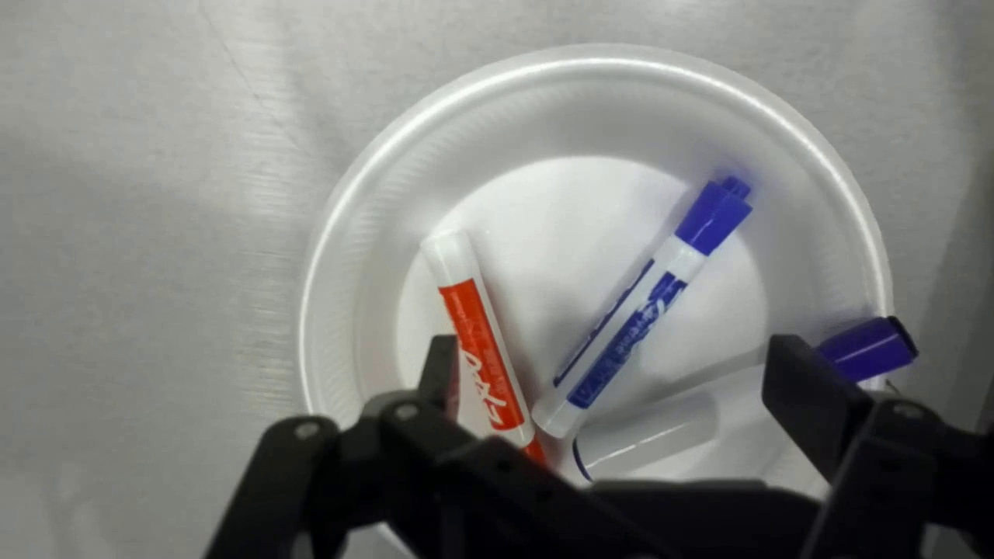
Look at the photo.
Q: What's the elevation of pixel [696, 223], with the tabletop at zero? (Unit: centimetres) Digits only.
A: 2.1
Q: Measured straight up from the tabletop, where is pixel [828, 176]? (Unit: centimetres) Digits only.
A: 2.5
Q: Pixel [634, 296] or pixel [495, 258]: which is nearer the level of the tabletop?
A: pixel [495, 258]
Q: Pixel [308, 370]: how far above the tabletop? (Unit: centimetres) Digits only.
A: 1.8
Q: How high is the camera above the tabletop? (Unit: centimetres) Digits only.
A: 22.7
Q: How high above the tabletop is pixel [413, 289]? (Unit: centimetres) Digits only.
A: 0.0
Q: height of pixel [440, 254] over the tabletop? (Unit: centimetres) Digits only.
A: 1.7
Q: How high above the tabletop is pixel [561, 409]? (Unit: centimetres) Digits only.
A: 2.1
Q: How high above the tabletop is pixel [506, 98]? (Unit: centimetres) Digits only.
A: 1.6
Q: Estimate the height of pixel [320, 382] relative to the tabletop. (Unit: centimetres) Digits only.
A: 1.7
